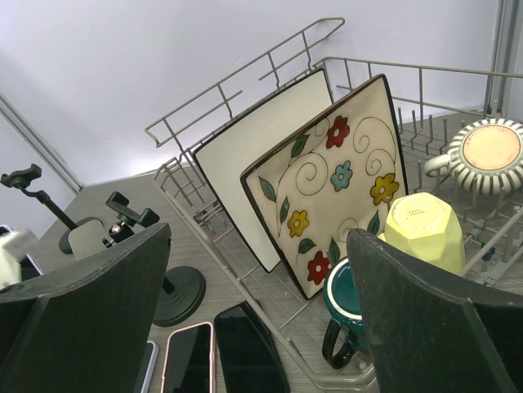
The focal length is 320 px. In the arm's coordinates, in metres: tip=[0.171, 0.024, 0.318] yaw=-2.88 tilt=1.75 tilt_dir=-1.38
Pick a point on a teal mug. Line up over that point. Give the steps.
Teal mug: pixel (343, 307)
Where the gripper would land: (330, 373)
Offset right in the picture ~ 0.019 m
Offset up in the picture ~ 0.066 m
Picture right, in the arm's axes = (cos(yaw), sin(yaw)) = (cos(-2.88), sin(-2.88)) = (-0.966, -0.259)
Picture up, in the arm's axes = (-sin(yaw), cos(yaw)) = (0.259, -0.966)
Move = offset right * picture right + offset up * picture up = 0.019 * (-0.966, -0.259) + 0.066 * (0.259, -0.966) = (-0.001, -0.069) m
New position = tip + move = (0.171, 0.024) + (-0.001, -0.069) = (0.170, -0.045) m
Distance to move = sqrt((-0.001)**2 + (-0.069)**2) = 0.069 m
Lined up before the move (within 0.02 m)? 0.069 >= 0.02, so no
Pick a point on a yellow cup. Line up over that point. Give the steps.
Yellow cup: pixel (425, 229)
Where the gripper would land: (330, 373)
Offset right in the picture ~ 0.114 m
Offset up in the picture ~ 0.116 m
Picture right, in the arm's axes = (cos(yaw), sin(yaw)) = (cos(-2.88), sin(-2.88)) = (-0.966, -0.259)
Picture up, in the arm's axes = (-sin(yaw), cos(yaw)) = (0.259, -0.966)
Move = offset right * picture right + offset up * picture up = 0.114 * (-0.966, -0.259) + 0.116 * (0.259, -0.966) = (-0.080, -0.142) m
New position = tip + move = (0.171, 0.024) + (-0.080, -0.142) = (0.091, -0.118) m
Distance to move = sqrt((-0.080)**2 + (-0.142)**2) = 0.163 m
Lined up before the move (within 0.02 m)? 0.163 >= 0.02, so no
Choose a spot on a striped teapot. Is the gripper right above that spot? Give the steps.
Striped teapot: pixel (486, 151)
Where the gripper would land: (330, 373)
Offset right in the picture ~ 0.234 m
Offset up in the picture ~ 0.239 m
Picture right, in the arm's axes = (cos(yaw), sin(yaw)) = (cos(-2.88), sin(-2.88)) = (-0.966, -0.259)
Picture up, in the arm's axes = (-sin(yaw), cos(yaw)) = (0.259, -0.966)
Move = offset right * picture right + offset up * picture up = 0.234 * (-0.966, -0.259) + 0.239 * (0.259, -0.966) = (-0.164, -0.291) m
New position = tip + move = (0.171, 0.024) + (-0.164, -0.291) = (0.007, -0.267) m
Distance to move = sqrt((-0.164)**2 + (-0.291)**2) = 0.334 m
Lined up (within 0.02 m)? 0.334 >= 0.02, so no
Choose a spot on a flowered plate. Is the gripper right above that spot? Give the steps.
Flowered plate: pixel (327, 180)
Where the gripper would land: (330, 373)
Offset right in the picture ~ 0.035 m
Offset up in the picture ~ 0.198 m
Picture right, in the arm's axes = (cos(yaw), sin(yaw)) = (cos(-2.88), sin(-2.88)) = (-0.966, -0.259)
Picture up, in the arm's axes = (-sin(yaw), cos(yaw)) = (0.259, -0.966)
Move = offset right * picture right + offset up * picture up = 0.035 * (-0.966, -0.259) + 0.198 * (0.259, -0.966) = (0.017, -0.200) m
New position = tip + move = (0.171, 0.024) + (0.017, -0.200) = (0.188, -0.176) m
Distance to move = sqrt(0.017**2 + (-0.200)**2) = 0.201 m
Lined up (within 0.02 m)? 0.201 >= 0.02, so no
